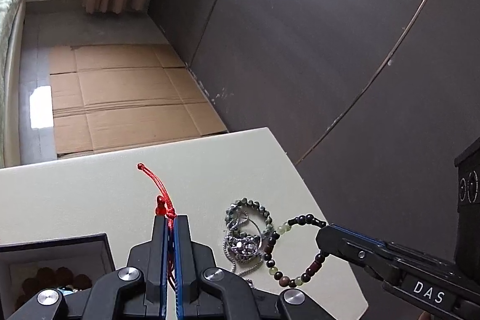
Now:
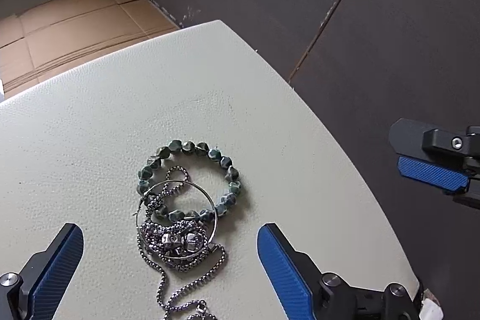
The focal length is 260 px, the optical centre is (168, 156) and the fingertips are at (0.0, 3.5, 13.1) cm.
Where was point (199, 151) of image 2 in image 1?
[255, 206]
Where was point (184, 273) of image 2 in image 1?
[243, 264]
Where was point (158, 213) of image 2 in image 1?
[235, 232]
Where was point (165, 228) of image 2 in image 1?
[239, 239]
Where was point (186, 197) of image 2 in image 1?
[247, 227]
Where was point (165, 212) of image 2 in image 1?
[238, 232]
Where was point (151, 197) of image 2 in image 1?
[233, 223]
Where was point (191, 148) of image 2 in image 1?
[251, 203]
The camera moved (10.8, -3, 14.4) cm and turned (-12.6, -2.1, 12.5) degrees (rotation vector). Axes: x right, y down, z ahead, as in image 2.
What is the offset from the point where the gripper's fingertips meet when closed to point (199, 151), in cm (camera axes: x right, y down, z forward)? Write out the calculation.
In image 1: (255, 206)
Lens distortion: too large to triangulate
Estimated depth ≈ 17.6 cm
Right of the camera = (x - centre x) · depth / focal length = (199 - 168) · 17.6 / 260 = 2.1 cm
Down from the camera = (y - centre y) · depth / focal length = (151 - 156) · 17.6 / 260 = -0.3 cm
From the fingertips = (right, down, depth) - fingertips = (2.1, -0.3, 17.6) - (0.0, 3.5, 13.1) = (2.1, -3.8, 4.5) cm
Between the fingers? no
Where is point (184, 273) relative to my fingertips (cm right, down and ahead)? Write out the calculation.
In image 1: (243, 264)
Lens distortion: too large to triangulate
Estimated depth ≈ 14.7 cm
Right of the camera ≈ 1.0 cm
Down from the camera ≈ 7.1 cm
From the fingertips = (right, down, depth) - fingertips = (1.0, 7.1, 14.7) - (0.0, 3.5, 13.1) = (1.0, 3.6, 1.6) cm
Between the fingers? no
